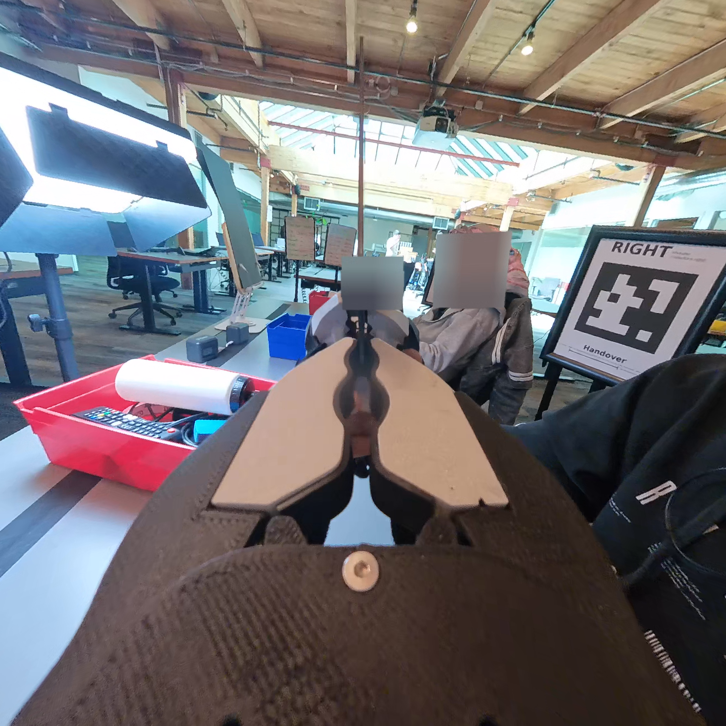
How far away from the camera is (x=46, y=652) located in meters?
0.255

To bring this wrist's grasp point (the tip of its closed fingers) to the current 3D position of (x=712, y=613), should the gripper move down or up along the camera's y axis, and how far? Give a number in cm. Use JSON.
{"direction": "down", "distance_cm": 20.4}

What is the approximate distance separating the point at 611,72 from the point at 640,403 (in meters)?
5.451

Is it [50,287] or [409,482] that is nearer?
[409,482]

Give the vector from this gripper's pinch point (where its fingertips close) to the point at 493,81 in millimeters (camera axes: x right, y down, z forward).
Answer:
(1754, -3764, 3944)

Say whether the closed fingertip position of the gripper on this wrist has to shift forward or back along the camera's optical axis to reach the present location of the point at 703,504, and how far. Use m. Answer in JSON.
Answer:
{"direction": "forward", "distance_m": 0.126}

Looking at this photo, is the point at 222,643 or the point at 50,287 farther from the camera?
the point at 50,287

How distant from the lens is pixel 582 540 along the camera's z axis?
0.192 feet

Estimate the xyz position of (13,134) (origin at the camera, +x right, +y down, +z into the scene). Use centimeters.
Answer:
(-34.2, -22.3, 29.8)

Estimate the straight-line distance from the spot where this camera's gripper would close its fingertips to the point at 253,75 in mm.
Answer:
5664

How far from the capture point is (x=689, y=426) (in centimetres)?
30.1

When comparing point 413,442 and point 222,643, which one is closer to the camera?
point 222,643

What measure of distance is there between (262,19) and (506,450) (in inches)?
215.03

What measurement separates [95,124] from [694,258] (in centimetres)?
90.2

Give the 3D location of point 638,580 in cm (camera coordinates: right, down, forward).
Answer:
(25.7, 20.3, 28.4)

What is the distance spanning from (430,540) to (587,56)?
5.008m

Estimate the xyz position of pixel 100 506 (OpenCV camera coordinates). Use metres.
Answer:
(-0.334, 0.183, 0.388)

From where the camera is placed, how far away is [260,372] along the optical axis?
822 mm

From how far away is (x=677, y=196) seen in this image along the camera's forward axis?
4637mm

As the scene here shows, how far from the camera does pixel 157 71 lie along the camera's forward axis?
163.64 inches

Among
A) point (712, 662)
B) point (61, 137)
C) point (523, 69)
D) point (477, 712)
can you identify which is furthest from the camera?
point (523, 69)

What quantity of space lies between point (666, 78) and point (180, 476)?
588.8 centimetres

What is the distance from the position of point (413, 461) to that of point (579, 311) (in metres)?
0.792

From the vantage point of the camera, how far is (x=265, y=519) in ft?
0.202

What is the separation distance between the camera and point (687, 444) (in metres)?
0.299

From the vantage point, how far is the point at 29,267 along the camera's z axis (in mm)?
1560

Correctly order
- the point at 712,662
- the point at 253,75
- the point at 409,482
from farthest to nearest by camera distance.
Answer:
the point at 253,75 → the point at 712,662 → the point at 409,482
